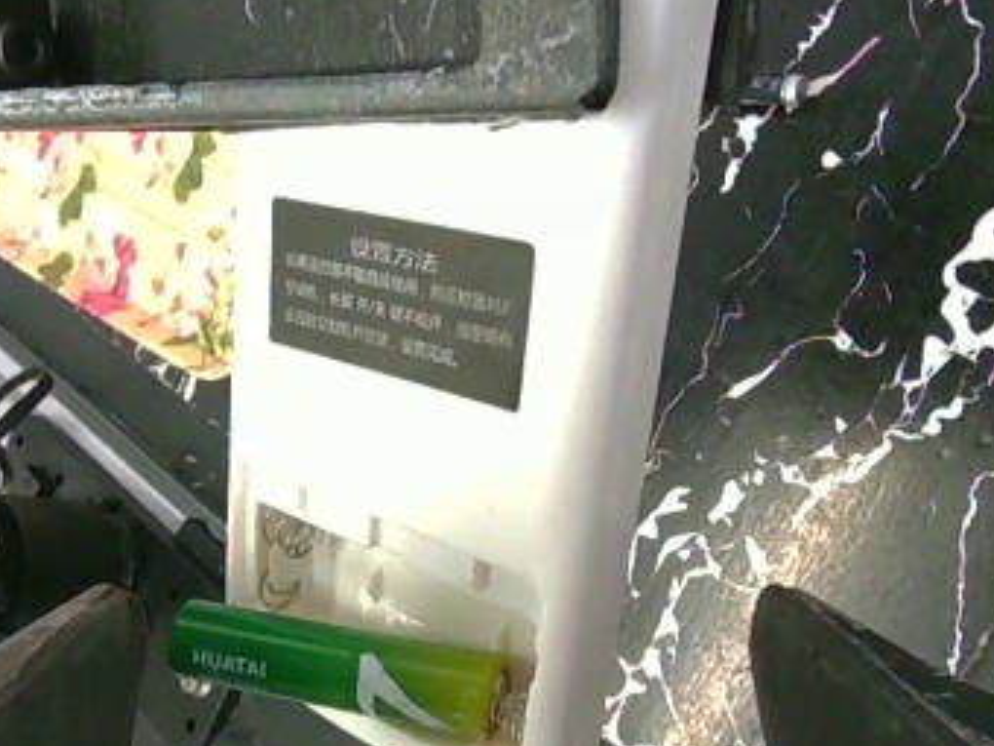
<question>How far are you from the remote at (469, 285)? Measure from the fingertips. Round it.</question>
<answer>5 cm.</answer>
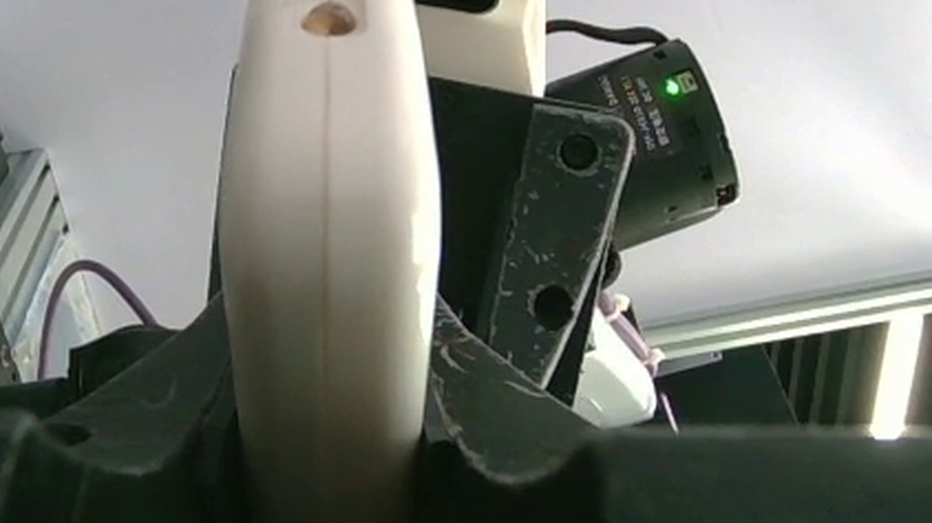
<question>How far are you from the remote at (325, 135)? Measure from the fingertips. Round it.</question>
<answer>9 cm.</answer>
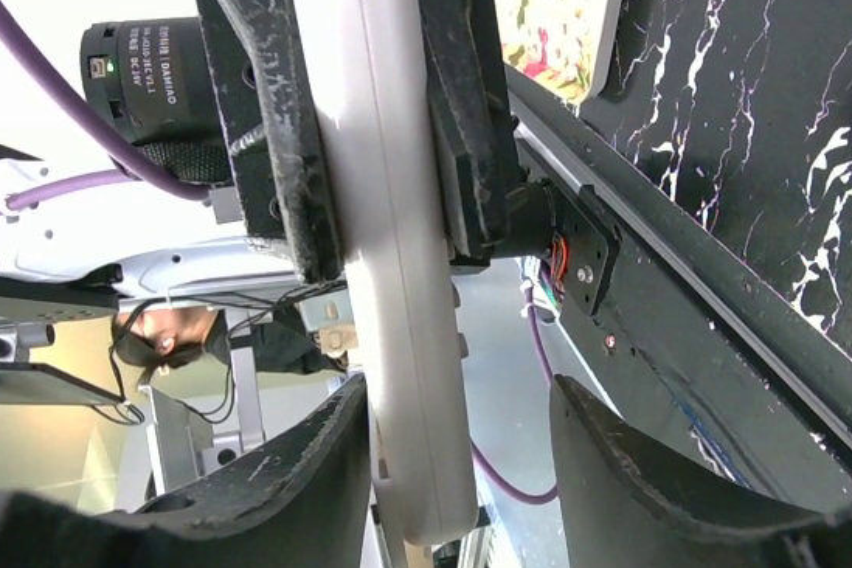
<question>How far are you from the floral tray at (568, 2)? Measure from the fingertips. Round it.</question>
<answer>41 cm.</answer>
